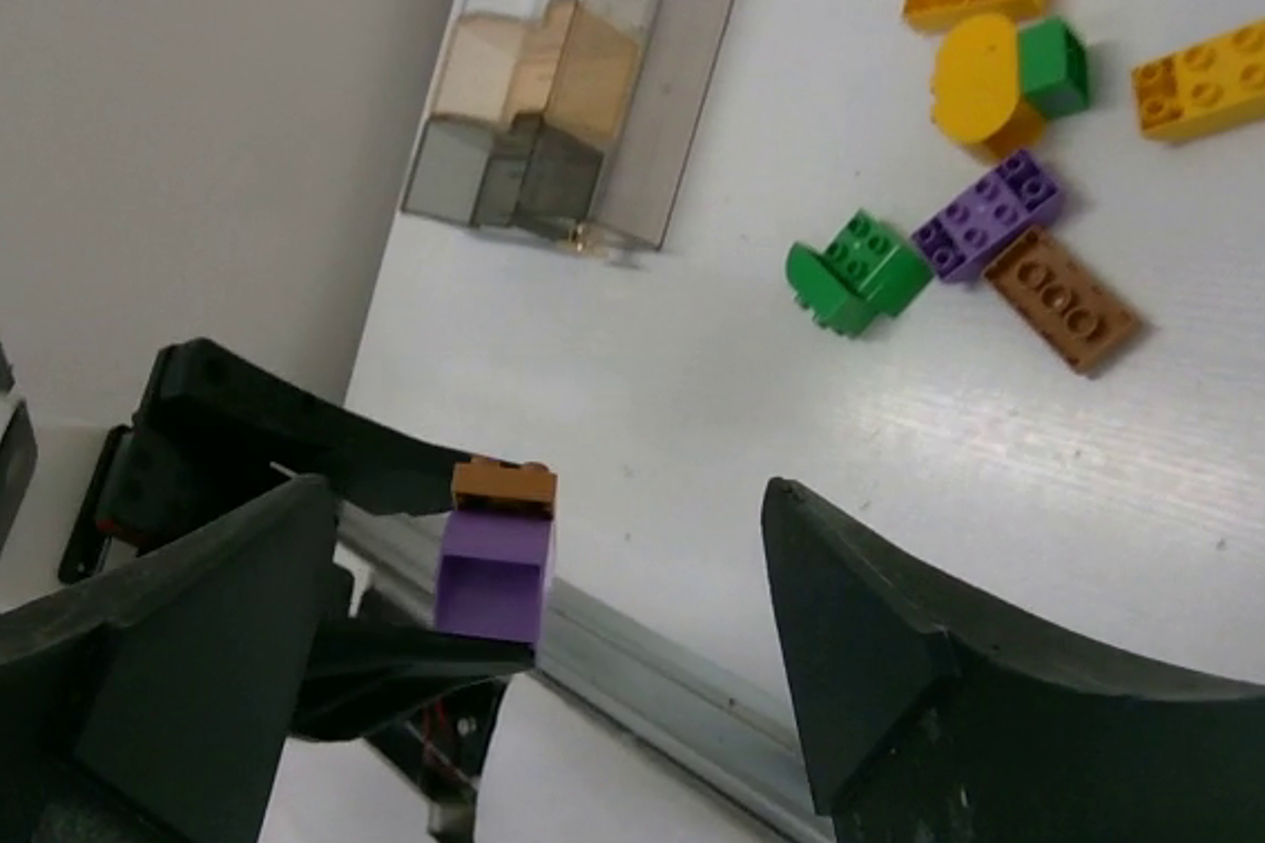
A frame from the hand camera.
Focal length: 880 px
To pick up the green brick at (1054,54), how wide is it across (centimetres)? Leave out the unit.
3
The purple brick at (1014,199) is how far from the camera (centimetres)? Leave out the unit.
39
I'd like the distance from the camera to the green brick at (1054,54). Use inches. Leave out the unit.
15
